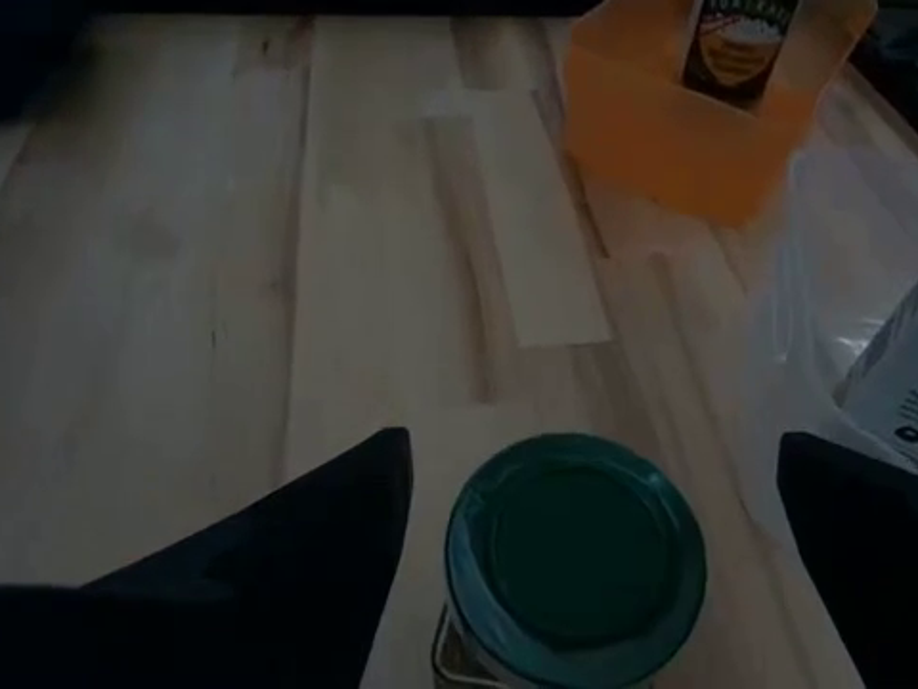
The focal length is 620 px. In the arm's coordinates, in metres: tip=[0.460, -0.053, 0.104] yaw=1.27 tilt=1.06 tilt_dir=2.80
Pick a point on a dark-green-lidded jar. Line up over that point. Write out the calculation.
Dark-green-lidded jar: at (576, 555)
Where the gripper would land: (600, 474)
Gap right in the picture ≈ -0.006 m
Gap up in the picture ≈ -0.015 m
Picture right, in the arm's axes = (cos(yaw), sin(yaw)) = (cos(1.27), sin(1.27)) = (0.296, 0.955)
Picture up, in the arm's axes = (-sin(yaw), cos(yaw)) = (-0.955, 0.296)
Move = gap right * picture right + gap up * picture up = -0.006 * (0.296, 0.955) + (-0.015) * (-0.955, 0.296) = (0.013, -0.010) m
Target = tip + move = (0.460, -0.053) + (0.013, -0.010) = (0.473, -0.063) m
Length of the move = sqrt(0.013^2 + (-0.010)^2) = 0.016 m
Lined up to begin with (within 0.02 m)? 0.016 < 0.02, so yes
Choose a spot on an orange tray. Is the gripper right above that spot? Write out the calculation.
Orange tray: at (666, 133)
Where the gripper would land: (600, 474)
Gap right in the picture ≈ 0.054 m
Gap up in the picture ≈ 0.225 m
Picture right, in the arm's axes = (cos(yaw), sin(yaw)) = (cos(1.27), sin(1.27)) = (0.296, 0.955)
Picture up, in the arm's axes = (-sin(yaw), cos(yaw)) = (-0.955, 0.296)
Move = gap right * picture right + gap up * picture up = 0.054 * (0.296, 0.955) + 0.225 * (-0.955, 0.296) = (-0.199, 0.118) m
Target = tip + move = (0.460, -0.053) + (-0.199, 0.118) = (0.261, 0.065) m
Length of the move = sqrt((-0.199)^2 + 0.118^2) = 0.231 m
Lined up (within 0.02 m)? 0.231 >= 0.02, so no
